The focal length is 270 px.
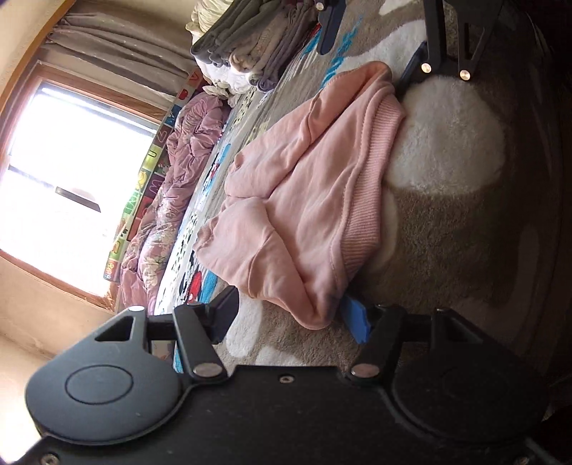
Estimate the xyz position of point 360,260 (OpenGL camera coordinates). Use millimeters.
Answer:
(39, -16, -136)

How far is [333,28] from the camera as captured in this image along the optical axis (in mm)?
161

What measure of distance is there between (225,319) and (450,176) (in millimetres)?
130

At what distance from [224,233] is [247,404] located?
267 millimetres

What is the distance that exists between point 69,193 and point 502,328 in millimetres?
2329

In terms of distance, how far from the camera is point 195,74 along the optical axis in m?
1.69

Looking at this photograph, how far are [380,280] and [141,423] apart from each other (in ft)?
0.40

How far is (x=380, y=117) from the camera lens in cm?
15.7

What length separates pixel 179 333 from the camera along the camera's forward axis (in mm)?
78

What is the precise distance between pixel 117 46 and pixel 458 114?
7.609 feet

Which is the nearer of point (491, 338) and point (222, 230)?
point (491, 338)

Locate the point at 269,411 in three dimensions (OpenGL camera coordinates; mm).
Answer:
(-4, -38, -47)

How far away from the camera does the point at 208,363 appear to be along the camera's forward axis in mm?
63

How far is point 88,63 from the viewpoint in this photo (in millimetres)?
1306

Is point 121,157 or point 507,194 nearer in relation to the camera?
point 507,194

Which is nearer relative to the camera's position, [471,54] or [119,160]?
[471,54]

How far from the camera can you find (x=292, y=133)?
26.3 cm

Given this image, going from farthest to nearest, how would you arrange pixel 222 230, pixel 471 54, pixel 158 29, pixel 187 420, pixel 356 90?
1. pixel 158 29
2. pixel 222 230
3. pixel 356 90
4. pixel 471 54
5. pixel 187 420

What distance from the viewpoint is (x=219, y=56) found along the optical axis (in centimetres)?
53.9

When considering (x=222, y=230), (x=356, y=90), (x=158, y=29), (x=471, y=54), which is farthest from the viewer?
(x=158, y=29)

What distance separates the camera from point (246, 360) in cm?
19.5

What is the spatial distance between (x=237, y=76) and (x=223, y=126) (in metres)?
0.36

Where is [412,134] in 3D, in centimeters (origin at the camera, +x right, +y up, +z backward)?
(7.5, 5.7, -13.9)
